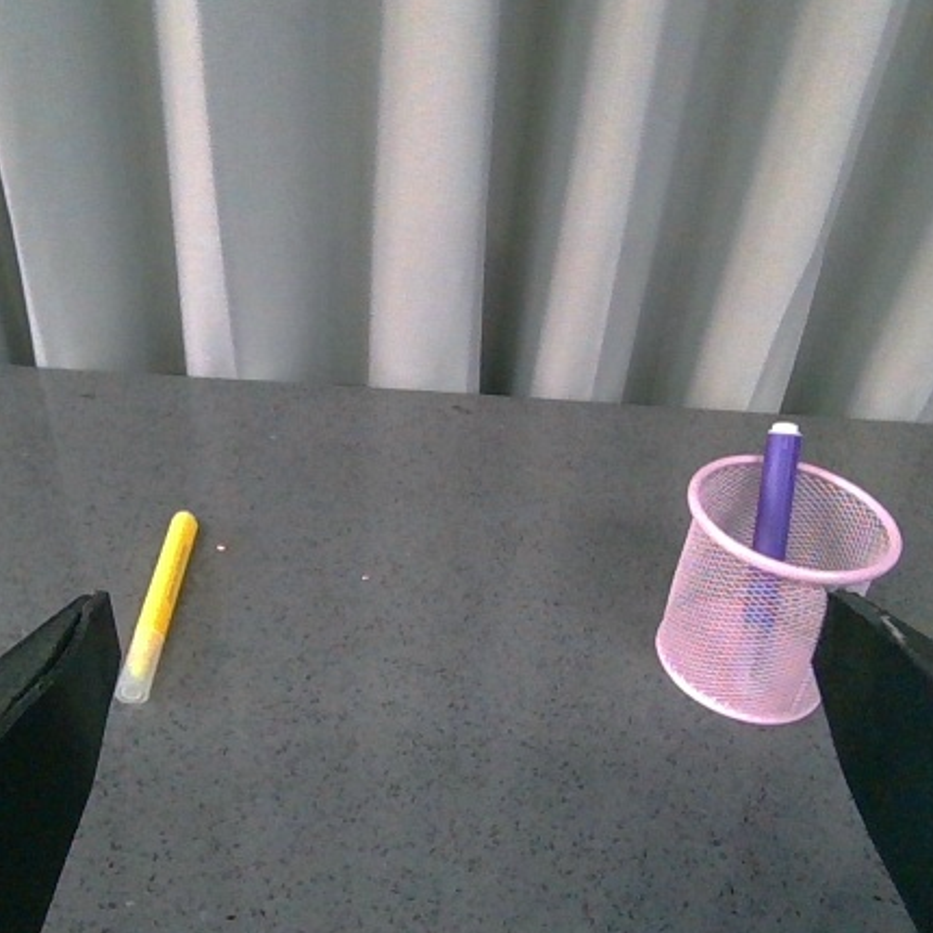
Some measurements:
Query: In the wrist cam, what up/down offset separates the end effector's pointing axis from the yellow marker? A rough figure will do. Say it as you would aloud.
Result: down by twenty-three centimetres
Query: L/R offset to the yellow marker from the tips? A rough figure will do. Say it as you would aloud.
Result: left by twelve centimetres
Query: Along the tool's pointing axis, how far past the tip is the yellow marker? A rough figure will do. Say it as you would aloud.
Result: twenty-two centimetres
